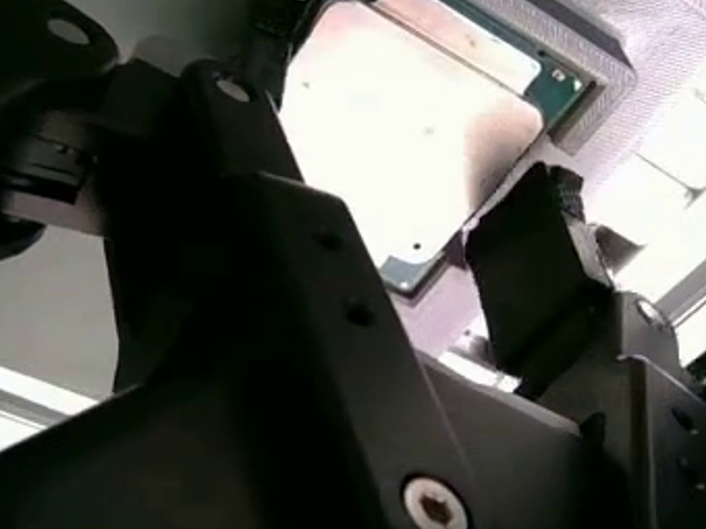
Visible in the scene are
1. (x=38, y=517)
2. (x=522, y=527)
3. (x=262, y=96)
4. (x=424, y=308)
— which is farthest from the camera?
(x=424, y=308)

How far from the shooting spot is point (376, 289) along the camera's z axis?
0.091 meters

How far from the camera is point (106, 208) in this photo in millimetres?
118

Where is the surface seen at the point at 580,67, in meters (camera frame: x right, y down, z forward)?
(0.037, -0.032, 0.137)

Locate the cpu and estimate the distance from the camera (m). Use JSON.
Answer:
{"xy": [399, 125], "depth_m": 0.143}

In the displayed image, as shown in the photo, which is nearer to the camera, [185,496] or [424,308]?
[185,496]

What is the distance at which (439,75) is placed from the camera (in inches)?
5.41

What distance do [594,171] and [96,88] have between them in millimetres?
100

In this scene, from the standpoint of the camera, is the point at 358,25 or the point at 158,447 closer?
the point at 158,447

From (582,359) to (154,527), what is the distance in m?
0.077

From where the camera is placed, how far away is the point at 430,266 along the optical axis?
0.165m

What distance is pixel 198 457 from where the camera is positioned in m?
0.071

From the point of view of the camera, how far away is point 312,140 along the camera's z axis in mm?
143

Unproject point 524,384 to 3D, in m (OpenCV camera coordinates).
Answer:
(0.028, 0.020, 0.135)

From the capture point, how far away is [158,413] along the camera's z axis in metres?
0.073

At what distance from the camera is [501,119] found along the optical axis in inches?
5.62

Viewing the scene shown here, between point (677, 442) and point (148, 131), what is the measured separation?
79 millimetres

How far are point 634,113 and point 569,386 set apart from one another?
63 mm
